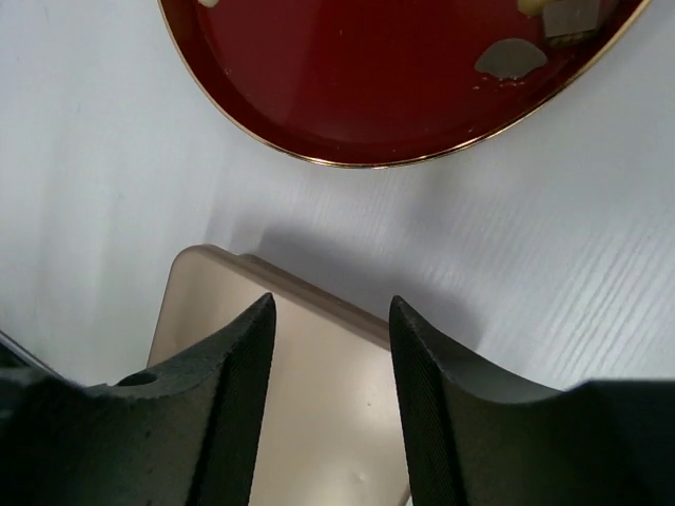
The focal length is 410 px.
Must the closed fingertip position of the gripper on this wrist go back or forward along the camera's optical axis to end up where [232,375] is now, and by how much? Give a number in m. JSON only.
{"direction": "back", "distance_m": 0.061}

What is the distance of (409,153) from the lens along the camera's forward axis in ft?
0.76

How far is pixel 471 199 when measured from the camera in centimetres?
23.9

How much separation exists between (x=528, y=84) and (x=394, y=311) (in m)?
0.15

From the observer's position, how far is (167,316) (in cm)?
26.3

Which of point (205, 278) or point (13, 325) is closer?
point (205, 278)

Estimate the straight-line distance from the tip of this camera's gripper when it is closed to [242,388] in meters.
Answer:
0.06

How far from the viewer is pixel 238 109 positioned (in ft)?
0.88

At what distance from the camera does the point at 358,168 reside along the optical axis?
0.24 m

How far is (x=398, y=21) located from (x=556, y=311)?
0.19 meters

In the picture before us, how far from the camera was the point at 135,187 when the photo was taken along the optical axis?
0.34 metres

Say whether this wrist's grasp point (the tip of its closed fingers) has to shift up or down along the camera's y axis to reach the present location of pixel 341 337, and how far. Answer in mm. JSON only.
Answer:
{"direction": "down", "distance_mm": 26}

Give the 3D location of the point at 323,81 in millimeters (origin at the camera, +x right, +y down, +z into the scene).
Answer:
(-10, -107, 257)

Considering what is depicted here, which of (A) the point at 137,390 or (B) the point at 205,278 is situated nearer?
(A) the point at 137,390

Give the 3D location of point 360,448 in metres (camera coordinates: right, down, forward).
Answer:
(0.011, 0.105, 0.220)

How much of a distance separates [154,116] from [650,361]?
36.4cm

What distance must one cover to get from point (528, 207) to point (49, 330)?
18.01 inches

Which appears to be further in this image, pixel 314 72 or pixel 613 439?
pixel 314 72

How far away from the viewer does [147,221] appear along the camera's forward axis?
340 millimetres

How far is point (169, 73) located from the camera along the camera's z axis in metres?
0.31

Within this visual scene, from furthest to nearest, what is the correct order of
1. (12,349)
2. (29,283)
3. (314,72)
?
(12,349), (29,283), (314,72)

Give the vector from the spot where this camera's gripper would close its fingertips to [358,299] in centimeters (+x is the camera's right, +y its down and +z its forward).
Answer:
(1.6, 1.4, 12.9)

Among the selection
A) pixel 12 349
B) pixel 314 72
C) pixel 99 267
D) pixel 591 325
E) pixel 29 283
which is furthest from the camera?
pixel 12 349

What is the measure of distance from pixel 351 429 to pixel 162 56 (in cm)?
29.0

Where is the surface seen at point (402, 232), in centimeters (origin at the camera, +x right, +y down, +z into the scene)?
(4.0, -1.3, 25.9)

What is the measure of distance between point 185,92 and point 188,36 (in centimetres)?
4.2

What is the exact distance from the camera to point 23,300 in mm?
427
